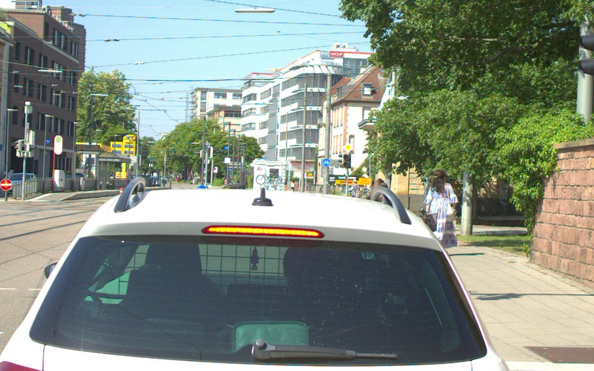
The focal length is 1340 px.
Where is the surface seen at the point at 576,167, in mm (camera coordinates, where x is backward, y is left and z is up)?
(-20582, -4295, 271)

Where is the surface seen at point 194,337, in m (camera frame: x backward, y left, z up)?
(-3.67, 0.28, -0.42)

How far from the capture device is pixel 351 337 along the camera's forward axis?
3718 millimetres

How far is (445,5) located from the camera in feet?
82.6

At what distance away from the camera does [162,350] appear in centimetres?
373

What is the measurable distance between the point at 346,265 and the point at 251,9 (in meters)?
54.4

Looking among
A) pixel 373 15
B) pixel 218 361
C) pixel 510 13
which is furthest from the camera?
pixel 373 15

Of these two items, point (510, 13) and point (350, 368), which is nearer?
point (350, 368)

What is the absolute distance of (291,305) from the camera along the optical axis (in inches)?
149

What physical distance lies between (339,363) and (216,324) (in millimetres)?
371

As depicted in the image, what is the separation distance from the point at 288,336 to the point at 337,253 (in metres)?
0.31

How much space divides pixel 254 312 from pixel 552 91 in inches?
1473

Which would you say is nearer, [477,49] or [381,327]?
[381,327]

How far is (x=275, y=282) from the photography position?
12.0ft

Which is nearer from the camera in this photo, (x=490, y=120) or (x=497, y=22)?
(x=497, y=22)

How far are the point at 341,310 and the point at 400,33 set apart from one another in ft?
87.0

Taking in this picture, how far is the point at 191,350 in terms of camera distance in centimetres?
366

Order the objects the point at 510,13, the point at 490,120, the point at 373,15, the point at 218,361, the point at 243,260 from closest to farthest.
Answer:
the point at 218,361 → the point at 243,260 → the point at 510,13 → the point at 373,15 → the point at 490,120

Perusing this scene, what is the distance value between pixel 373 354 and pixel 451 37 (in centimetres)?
2609

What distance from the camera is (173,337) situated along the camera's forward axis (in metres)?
3.62

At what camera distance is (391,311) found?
12.6 ft

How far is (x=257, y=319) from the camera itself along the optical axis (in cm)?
375

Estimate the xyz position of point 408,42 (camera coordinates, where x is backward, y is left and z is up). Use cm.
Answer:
(-2915, -243, 309)
